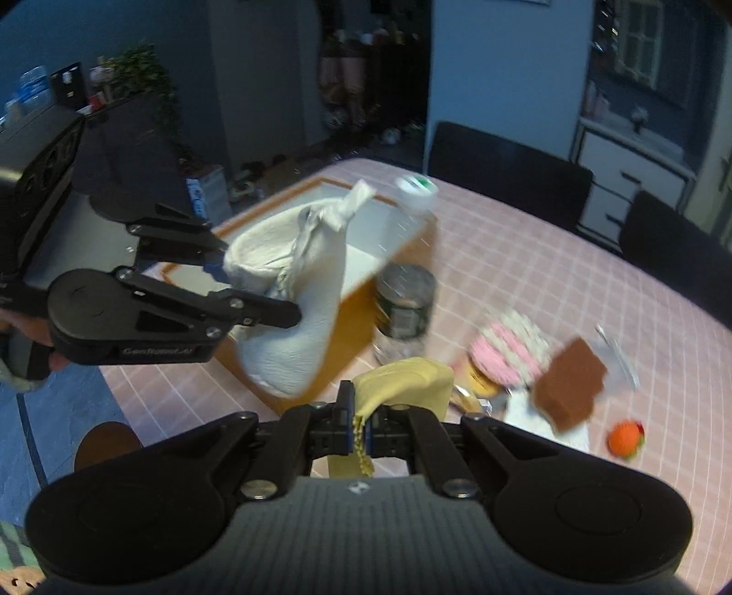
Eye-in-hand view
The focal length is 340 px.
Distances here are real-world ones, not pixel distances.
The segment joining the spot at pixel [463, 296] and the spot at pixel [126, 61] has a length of 1966 millimetres.
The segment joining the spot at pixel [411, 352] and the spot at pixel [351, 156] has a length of 2618 millimetres.
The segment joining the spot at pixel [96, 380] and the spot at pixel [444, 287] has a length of 1576 millimetres.
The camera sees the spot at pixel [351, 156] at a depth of 2648 millimetres.
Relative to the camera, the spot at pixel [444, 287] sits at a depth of 498 millimetres.
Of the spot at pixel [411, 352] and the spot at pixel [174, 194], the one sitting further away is the spot at pixel [174, 194].
